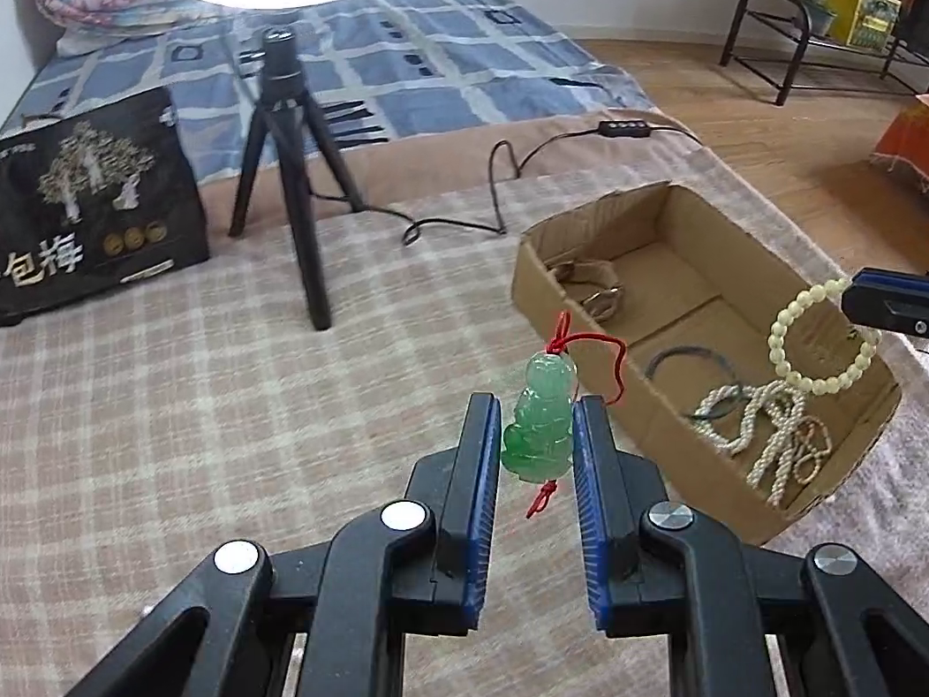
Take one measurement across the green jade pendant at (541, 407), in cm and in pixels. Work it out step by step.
Physical size: about 3.0 cm
Opposite edges: (533, 482), (547, 353)
Size in pixels = sqrt((547 - 533)^2 + (482 - 353)^2) = 130 px
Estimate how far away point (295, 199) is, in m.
0.34
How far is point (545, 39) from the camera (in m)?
0.90
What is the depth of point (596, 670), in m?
0.23
